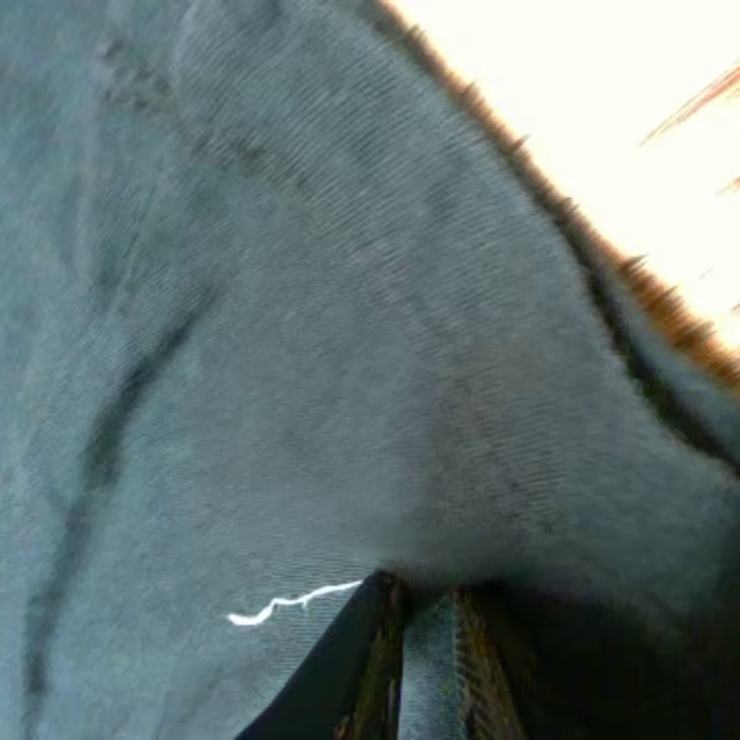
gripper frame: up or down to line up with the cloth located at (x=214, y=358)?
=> up
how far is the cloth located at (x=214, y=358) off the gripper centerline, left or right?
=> left 30 mm
